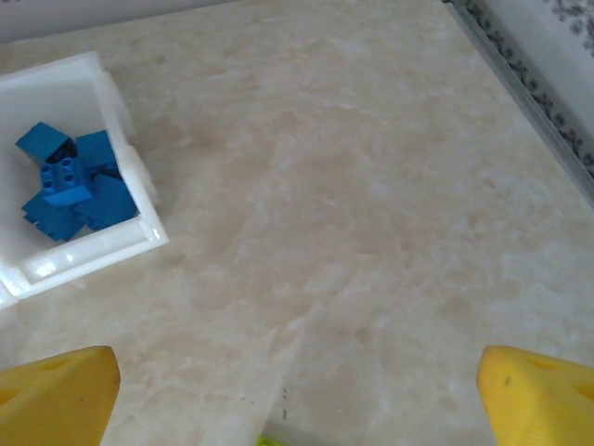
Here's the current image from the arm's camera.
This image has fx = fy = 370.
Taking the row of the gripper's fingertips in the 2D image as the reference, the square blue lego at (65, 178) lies above it.
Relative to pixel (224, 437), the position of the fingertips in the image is higher.
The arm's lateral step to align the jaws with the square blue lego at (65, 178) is 7 in left.
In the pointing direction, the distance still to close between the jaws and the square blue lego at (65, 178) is 8 in.
